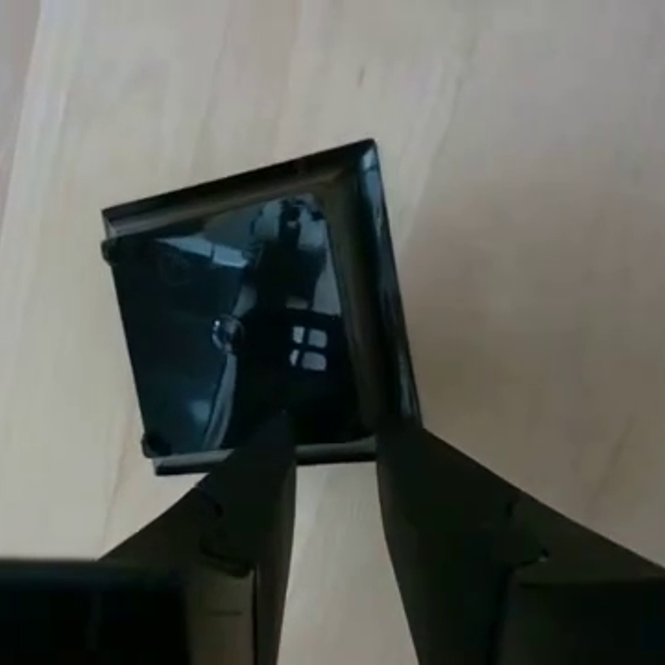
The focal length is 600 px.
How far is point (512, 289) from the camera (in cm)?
10.8
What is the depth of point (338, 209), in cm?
11.5
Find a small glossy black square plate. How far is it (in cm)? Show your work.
Position in the image: (250, 255)
Endpoints: (128, 350), (398, 293)
Size in pixels = √((398 - 128)² + (350 - 293)²) = 276 px
True size ≈ 6.0 cm
Depth = focal length × true size / size in pixels = 600 × 6.0 / 276 = 13.0 cm
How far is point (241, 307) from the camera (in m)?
0.123
